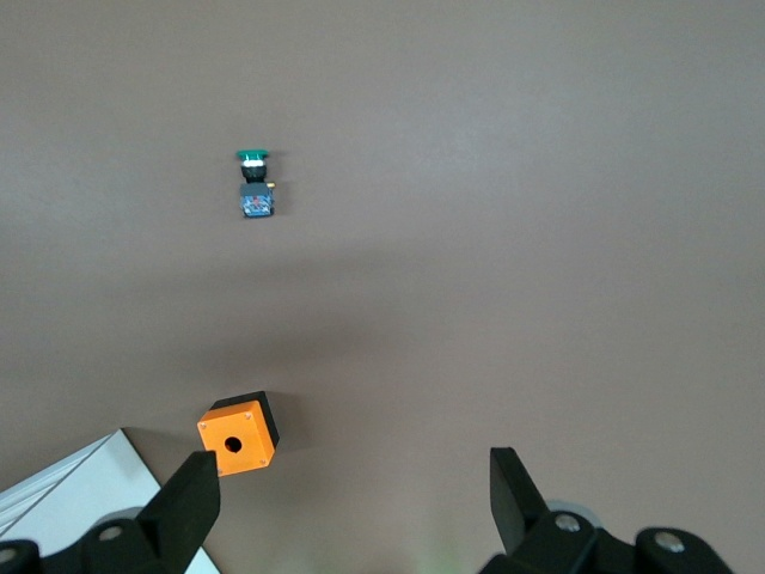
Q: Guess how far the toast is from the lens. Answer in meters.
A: not visible
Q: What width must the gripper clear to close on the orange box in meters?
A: about 0.082 m
